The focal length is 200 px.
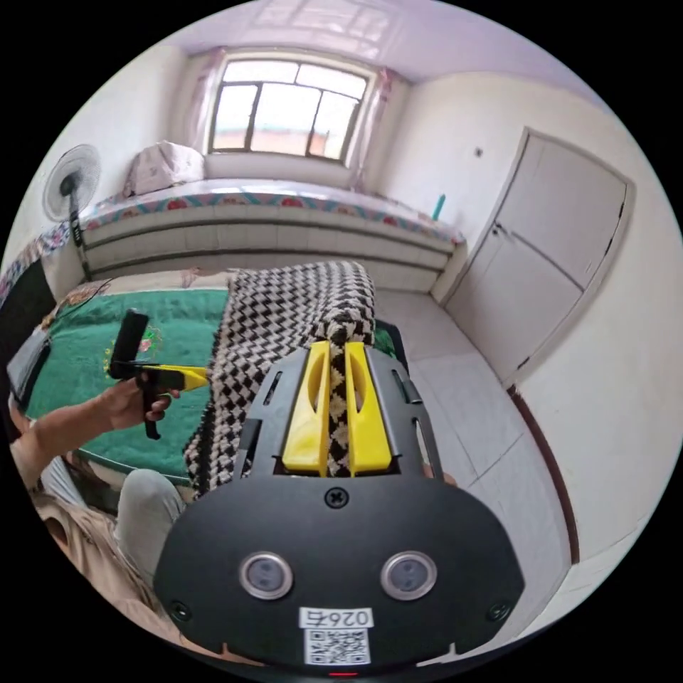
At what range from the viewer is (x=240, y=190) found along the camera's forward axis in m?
1.209

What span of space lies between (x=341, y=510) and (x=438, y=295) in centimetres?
307.4

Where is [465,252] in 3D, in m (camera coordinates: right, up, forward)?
(1.545, 1.191, 2.144)

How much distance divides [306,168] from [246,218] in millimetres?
2364

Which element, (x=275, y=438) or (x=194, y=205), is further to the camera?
(x=194, y=205)

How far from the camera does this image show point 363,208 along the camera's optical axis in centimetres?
160.5

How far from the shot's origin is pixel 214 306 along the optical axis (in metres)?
0.883

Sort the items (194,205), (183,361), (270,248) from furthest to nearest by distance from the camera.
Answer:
(270,248) > (194,205) > (183,361)

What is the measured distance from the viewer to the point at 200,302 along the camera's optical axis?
871mm

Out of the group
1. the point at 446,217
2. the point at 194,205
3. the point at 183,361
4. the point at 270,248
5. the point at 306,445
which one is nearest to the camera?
the point at 306,445

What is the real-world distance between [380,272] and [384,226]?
570mm

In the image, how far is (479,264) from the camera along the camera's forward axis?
2.000 meters

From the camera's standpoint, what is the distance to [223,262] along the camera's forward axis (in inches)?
60.45

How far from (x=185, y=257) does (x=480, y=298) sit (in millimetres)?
3166

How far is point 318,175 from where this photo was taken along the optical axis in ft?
9.020

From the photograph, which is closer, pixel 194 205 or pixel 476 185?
pixel 194 205

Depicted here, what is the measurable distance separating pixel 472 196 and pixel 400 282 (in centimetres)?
151.8

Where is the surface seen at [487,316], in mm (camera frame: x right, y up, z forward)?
(1705, 355, 2033)

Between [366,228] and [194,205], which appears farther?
[366,228]

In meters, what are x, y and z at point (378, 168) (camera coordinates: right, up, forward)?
(0.624, 3.288, 2.831)

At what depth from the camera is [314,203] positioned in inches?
56.78

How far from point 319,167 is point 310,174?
7.88 inches

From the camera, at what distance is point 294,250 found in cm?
171.7
